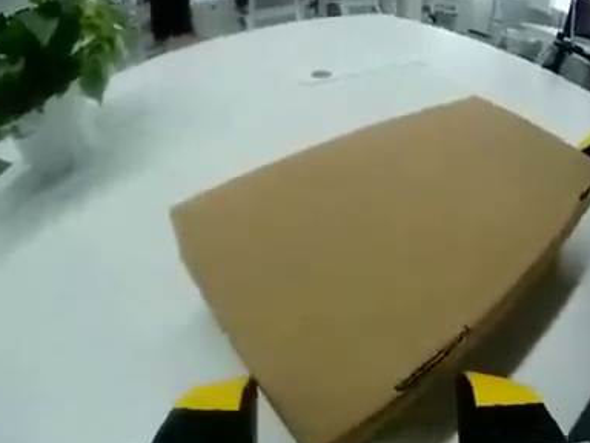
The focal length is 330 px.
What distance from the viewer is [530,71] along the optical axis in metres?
0.638

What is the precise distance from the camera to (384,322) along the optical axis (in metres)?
0.115

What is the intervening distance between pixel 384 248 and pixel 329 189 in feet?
0.163

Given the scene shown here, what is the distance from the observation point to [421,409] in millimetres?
169

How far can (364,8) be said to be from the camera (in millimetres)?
2795

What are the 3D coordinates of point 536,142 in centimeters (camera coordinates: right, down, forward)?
(18.7, -6.7, 19.9)

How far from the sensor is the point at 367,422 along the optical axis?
3.76 inches

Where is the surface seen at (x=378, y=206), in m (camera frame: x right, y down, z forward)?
(0.042, -0.008, 0.160)

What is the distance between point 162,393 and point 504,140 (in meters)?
0.311

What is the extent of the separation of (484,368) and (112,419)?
0.273 m

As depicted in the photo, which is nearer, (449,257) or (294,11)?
(449,257)

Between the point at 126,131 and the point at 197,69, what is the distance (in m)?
0.276

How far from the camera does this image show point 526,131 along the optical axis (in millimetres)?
211

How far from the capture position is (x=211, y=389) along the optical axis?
96mm

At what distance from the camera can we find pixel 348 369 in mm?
105

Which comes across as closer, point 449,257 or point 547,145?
point 449,257

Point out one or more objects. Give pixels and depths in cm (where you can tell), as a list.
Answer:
- shoe box [386, 246]: 14.1 cm
- white table [56, 316]

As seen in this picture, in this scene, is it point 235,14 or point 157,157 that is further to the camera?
point 235,14
